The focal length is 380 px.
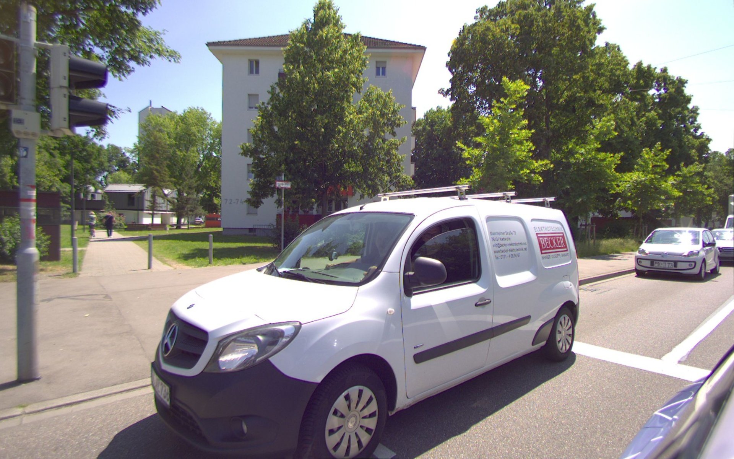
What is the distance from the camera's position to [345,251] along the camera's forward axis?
3.32 metres

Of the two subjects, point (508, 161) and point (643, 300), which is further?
point (508, 161)

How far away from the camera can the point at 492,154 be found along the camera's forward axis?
43.1 feet

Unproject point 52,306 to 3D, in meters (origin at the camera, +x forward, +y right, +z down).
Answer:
(5.97, -4.86, 1.23)

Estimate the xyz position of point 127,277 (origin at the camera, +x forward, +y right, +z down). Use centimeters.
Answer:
(873, -540, 117)

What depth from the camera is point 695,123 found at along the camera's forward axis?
1565 inches

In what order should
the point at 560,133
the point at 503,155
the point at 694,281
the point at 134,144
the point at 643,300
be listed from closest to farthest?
the point at 643,300 → the point at 694,281 → the point at 503,155 → the point at 560,133 → the point at 134,144

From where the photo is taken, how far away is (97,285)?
7808mm

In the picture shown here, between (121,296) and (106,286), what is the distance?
1274 mm

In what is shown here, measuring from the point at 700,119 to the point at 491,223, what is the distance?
171 feet

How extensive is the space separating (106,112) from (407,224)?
3259mm

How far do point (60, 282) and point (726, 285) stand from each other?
15509mm

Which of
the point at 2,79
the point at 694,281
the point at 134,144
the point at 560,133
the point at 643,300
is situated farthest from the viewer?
the point at 134,144

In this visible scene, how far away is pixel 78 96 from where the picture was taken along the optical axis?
369 centimetres

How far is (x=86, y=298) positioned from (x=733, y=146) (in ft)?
247

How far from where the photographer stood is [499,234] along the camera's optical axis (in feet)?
11.8

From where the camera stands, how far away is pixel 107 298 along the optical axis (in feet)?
22.0

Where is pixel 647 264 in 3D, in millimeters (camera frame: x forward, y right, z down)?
(11431, 8590, 1135)

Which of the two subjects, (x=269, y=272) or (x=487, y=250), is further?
(x=269, y=272)

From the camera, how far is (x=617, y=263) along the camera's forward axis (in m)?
13.4

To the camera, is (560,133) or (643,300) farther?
(560,133)

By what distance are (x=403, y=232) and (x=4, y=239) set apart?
1163 centimetres

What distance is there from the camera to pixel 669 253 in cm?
1101
